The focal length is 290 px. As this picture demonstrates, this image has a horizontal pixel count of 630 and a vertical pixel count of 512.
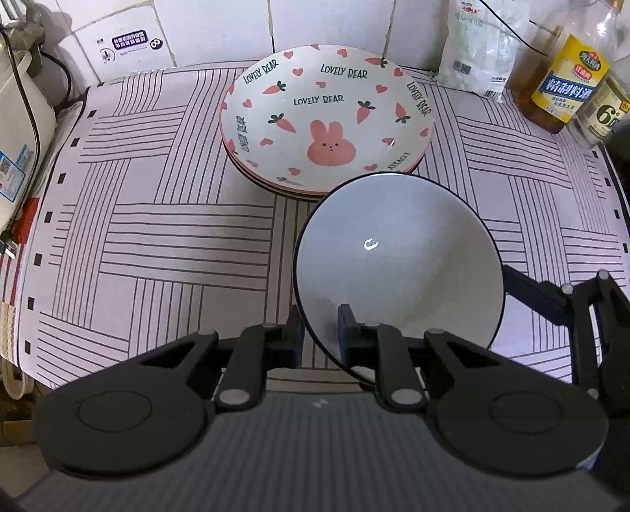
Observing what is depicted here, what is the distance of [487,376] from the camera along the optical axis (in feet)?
0.201

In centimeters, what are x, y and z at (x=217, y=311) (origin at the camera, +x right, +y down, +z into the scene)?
(-8.0, 5.2, 21.7)

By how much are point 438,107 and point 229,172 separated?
25.0 centimetres

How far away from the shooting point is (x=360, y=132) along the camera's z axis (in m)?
0.258

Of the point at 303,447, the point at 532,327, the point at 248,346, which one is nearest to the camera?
the point at 303,447

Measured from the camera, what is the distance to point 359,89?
26.6 centimetres

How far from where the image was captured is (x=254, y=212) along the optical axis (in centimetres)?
24.9

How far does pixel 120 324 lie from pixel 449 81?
451 millimetres

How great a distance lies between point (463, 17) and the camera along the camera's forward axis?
0.774 ft

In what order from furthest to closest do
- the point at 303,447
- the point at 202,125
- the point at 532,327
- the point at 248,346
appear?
the point at 202,125 → the point at 532,327 → the point at 248,346 → the point at 303,447

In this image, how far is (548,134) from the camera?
30.8cm

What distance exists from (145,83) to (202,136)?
0.169m

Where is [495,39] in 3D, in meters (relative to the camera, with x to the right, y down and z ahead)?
(0.215, -0.252, 0.246)

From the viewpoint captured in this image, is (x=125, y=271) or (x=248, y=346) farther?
(x=125, y=271)

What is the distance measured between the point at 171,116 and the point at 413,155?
10.70 inches

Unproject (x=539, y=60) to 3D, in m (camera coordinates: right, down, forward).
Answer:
(0.327, -0.276, 0.279)

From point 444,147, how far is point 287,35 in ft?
0.801

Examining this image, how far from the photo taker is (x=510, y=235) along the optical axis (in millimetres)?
247

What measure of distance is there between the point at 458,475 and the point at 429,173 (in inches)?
10.63

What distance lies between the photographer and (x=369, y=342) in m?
0.096

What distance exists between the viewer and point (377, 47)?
0.326 meters

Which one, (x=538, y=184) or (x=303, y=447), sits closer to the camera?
(x=303, y=447)

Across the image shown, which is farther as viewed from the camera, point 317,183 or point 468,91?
point 468,91
